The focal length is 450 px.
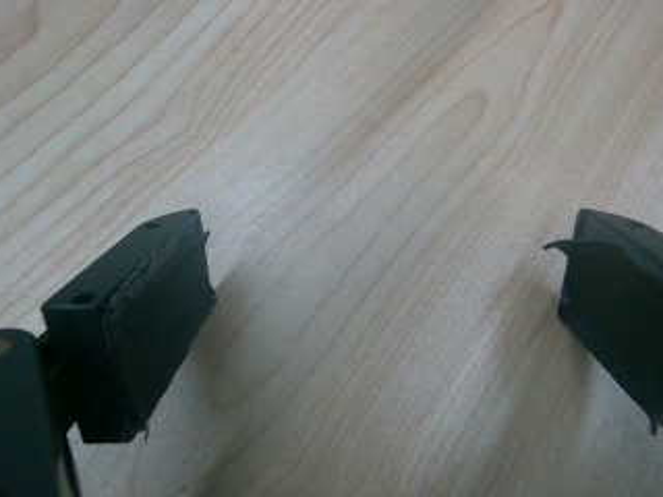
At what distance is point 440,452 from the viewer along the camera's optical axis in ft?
0.293

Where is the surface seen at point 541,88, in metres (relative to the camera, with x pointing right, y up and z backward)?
(0.060, 0.046, -0.125)

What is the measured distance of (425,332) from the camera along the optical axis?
9.9cm

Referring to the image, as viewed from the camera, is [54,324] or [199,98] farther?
[199,98]

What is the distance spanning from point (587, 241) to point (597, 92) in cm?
6.9

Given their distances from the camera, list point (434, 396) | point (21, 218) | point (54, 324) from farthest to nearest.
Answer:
1. point (21, 218)
2. point (434, 396)
3. point (54, 324)

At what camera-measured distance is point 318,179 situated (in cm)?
11.6

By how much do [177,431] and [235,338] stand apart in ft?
0.071

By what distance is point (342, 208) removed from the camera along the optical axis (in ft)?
0.368

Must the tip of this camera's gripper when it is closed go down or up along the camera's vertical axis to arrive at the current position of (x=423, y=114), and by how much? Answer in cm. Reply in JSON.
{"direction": "up", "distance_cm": 3.2}

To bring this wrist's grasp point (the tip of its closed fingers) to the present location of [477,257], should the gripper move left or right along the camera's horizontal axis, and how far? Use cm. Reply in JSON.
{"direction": "right", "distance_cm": 2.4}

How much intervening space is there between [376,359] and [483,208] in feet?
0.152

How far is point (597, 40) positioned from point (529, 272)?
0.270 feet

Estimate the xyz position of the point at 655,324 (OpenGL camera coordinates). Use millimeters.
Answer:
(49, -11, -65)

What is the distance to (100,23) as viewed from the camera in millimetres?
141

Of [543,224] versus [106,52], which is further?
[106,52]

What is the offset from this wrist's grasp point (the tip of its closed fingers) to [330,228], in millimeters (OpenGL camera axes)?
(-11, 0, -3)

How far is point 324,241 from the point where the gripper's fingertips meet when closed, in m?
0.013

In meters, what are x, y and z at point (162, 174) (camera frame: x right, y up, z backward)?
(-0.043, 0.019, -0.118)

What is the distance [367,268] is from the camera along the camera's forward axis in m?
0.106

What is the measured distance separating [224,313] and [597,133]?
0.108 m

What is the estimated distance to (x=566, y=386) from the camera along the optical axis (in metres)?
0.093

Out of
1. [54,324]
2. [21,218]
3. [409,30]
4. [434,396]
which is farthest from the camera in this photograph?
[409,30]

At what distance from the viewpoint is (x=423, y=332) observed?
0.325 feet

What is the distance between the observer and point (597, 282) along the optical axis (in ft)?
0.252

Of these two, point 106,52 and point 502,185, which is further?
point 106,52

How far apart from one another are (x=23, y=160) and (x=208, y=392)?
81mm
